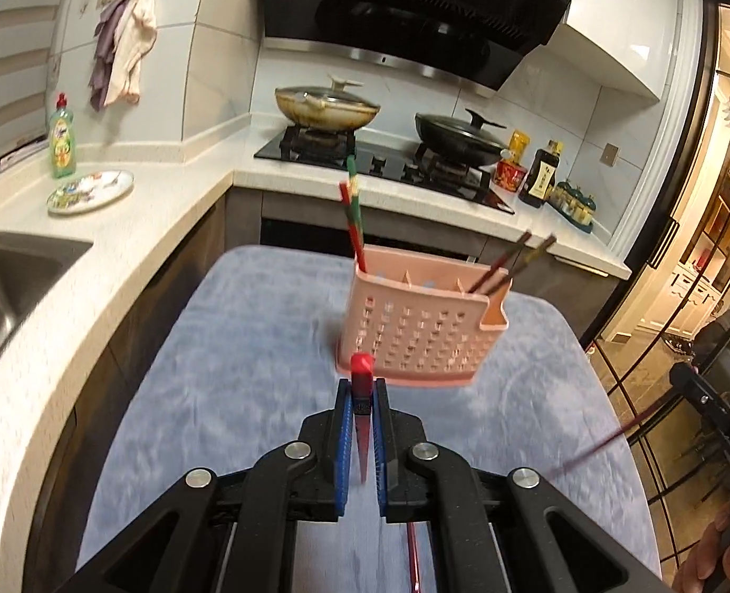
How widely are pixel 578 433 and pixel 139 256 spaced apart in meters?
0.657

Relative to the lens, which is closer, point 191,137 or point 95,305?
point 95,305

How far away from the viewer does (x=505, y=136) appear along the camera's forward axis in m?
1.167

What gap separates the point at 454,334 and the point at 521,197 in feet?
3.217

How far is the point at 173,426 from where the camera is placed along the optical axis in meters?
0.271

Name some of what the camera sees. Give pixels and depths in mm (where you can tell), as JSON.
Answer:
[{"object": "plate", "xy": [90, 190]}, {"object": "red chopstick", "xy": [361, 364]}, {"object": "dish soap bottle", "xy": [62, 143]}, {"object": "blue-grey mat", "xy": [234, 382], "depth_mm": 335}, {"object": "pink perforated basket", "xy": [413, 330], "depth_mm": 332}]

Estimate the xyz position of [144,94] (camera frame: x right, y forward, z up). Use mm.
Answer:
(-519, 524, 483)

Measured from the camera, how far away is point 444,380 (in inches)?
15.47

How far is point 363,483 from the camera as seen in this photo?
0.887 feet

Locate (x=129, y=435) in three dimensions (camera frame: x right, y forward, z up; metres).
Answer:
(-0.241, 0.245, -0.141)

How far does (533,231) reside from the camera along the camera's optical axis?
81.9cm

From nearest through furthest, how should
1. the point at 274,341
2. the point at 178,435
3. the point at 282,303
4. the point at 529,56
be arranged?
the point at 178,435 → the point at 274,341 → the point at 282,303 → the point at 529,56

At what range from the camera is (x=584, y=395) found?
0.424 metres

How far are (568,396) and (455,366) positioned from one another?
22.1cm

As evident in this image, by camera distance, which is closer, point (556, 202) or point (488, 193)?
point (488, 193)

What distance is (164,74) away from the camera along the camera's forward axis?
0.505 meters

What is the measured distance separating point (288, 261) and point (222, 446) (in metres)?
0.341

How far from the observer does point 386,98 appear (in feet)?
3.546
